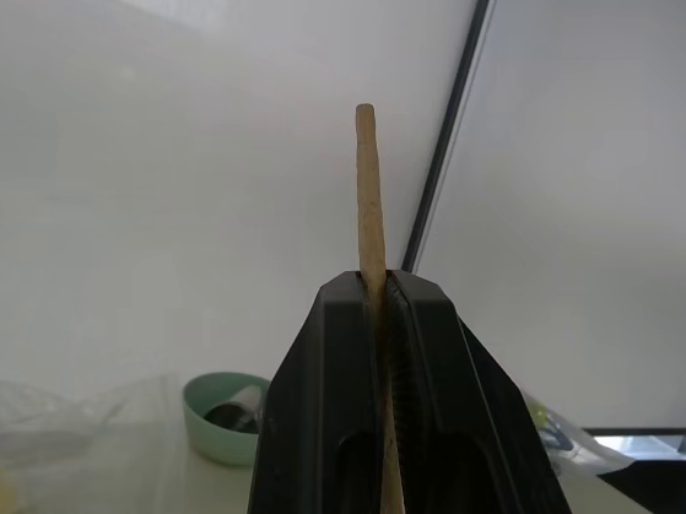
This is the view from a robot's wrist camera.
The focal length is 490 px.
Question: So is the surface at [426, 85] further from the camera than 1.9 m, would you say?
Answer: No

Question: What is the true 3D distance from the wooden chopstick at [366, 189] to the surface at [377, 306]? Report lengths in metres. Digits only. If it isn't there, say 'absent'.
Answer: 0.029

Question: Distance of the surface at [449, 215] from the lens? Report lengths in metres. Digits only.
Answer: 0.872

